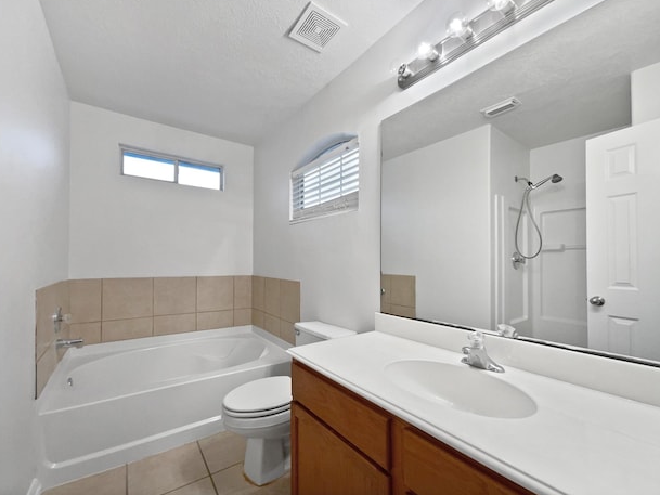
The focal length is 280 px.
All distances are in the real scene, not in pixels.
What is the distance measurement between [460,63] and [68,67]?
2410 mm

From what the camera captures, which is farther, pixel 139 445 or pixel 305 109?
pixel 305 109

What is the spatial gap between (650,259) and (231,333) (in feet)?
9.93

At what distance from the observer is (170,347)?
2562 millimetres

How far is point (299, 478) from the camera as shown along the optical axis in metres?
1.16

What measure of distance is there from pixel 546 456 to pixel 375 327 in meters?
1.04

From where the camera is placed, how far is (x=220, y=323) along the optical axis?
2.91m

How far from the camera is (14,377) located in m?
1.18

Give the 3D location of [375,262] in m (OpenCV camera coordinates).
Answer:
(0.26, 0.09, 1.61)

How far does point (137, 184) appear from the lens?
2543 mm

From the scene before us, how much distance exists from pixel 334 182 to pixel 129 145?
1.94 metres

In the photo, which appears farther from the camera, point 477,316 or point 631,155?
point 477,316

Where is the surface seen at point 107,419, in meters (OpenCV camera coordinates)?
(-1.32, 1.02, 1.68)

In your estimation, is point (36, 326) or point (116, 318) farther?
point (116, 318)

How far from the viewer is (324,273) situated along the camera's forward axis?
202 centimetres

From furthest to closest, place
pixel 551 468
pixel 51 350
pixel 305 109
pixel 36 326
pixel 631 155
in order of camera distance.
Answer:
1. pixel 305 109
2. pixel 51 350
3. pixel 36 326
4. pixel 631 155
5. pixel 551 468

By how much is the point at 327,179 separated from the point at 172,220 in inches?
64.4

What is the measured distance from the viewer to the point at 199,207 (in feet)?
9.32

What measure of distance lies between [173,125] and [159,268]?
135cm

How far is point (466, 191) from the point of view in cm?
120

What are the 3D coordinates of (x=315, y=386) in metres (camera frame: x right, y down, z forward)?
(-0.05, 0.52, 1.07)

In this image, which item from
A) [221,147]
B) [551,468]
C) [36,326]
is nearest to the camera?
[551,468]

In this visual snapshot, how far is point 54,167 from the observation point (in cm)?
180
